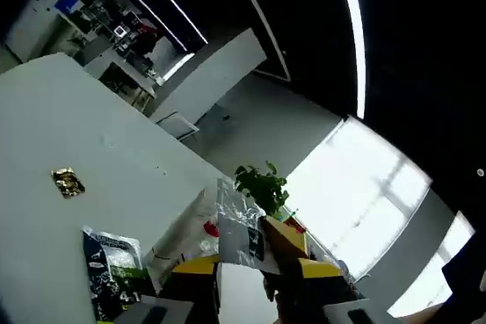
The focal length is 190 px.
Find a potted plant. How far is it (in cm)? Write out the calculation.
Location: (264, 188)
Opposite edges: (241, 166), (284, 200)
Size in the image = sqrt((284 - 241)^2 + (200 - 166)^2) = 55 px
Physical size: about 34.1 cm
Distance = focal length * physical size / size in the image = 190 * 34.1 / 55 = 117.8 cm
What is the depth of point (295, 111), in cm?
314.2
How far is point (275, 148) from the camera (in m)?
2.995
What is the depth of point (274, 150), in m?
2.990
